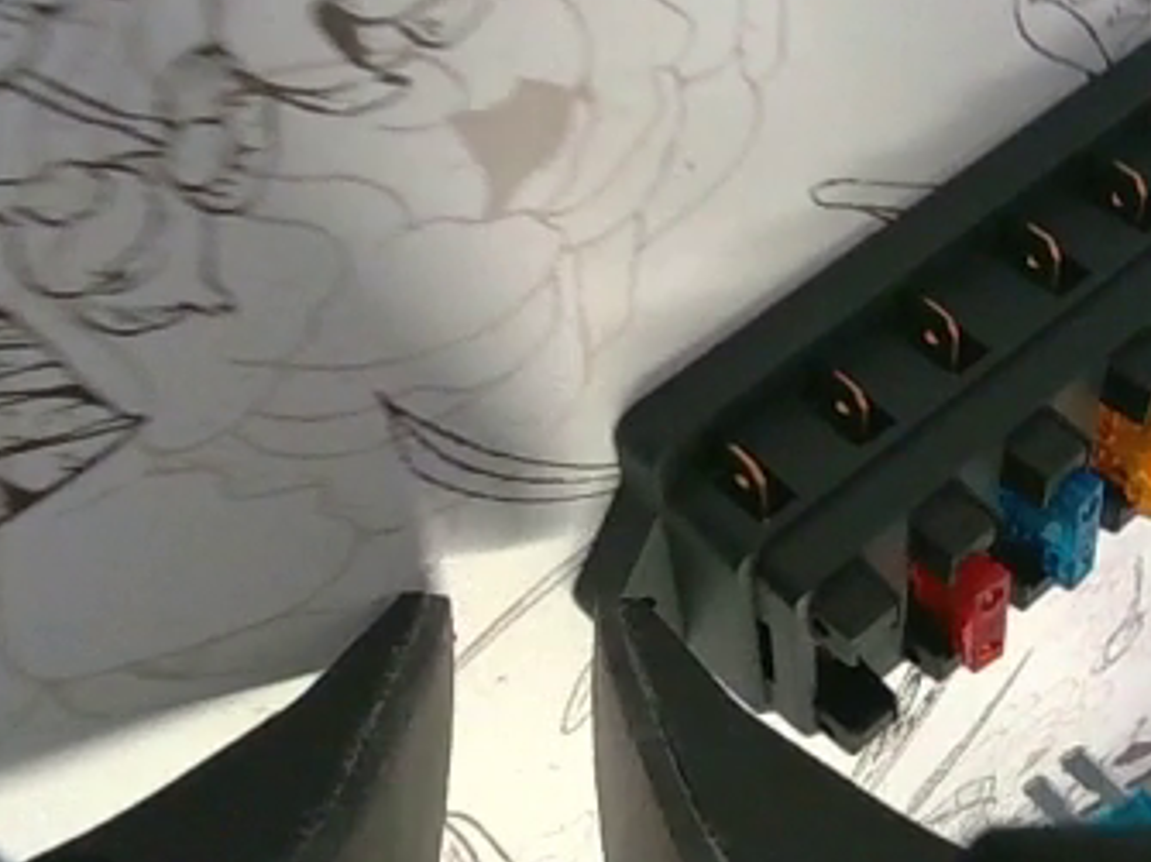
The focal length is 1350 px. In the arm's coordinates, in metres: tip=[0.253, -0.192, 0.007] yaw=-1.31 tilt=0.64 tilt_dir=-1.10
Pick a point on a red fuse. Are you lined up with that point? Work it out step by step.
Red fuse: at (970, 606)
Spot straight below the gripper: (443, 593)
Offset right in the image ≈ 0.049 m
Offset up in the image ≈ -0.002 m
Image right, in the arm's axes = (cos(yaw), sin(yaw)) = (cos(-1.31), sin(-1.31)) = (0.258, -0.966)
Image up, in the arm's axes = (-sin(yaw), cos(yaw)) = (0.966, 0.258)
Move = offset right × image right + offset up × image up = 0.049 × (0.258, -0.966) + (-0.002) × (0.966, 0.258) = (0.011, -0.048) m
Goal = tip + move = (0.253, -0.192) + (0.011, -0.048) = (0.264, -0.240) m
Distance to move = √(0.011² + (-0.048)²) = 0.049 m
Lined up (within 0.02 m)? 0.049 ≥ 0.02, so no
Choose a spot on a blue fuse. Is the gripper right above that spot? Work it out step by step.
Blue fuse: at (1059, 530)
Spot straight below the gripper: (443, 593)
Offset right in the image ≈ 0.065 m
Offset up in the image ≈ 0.000 m
Image right, in the arm's axes = (cos(yaw), sin(yaw)) = (cos(-1.31), sin(-1.31)) = (0.258, -0.966)
Image up, in the arm's axes = (-sin(yaw), cos(yaw)) = (0.966, 0.258)
Move = offset right × image right + offset up × image up = 0.065 × (0.258, -0.966) + 0.000 × (0.966, 0.258) = (0.017, -0.063) m
Goal = tip + move = (0.253, -0.192) + (0.017, -0.063) = (0.270, -0.255) m
Distance to move = √(0.017² + (-0.063)²) = 0.065 m
Lined up (within 0.02 m)? 0.065 ≥ 0.02, so no
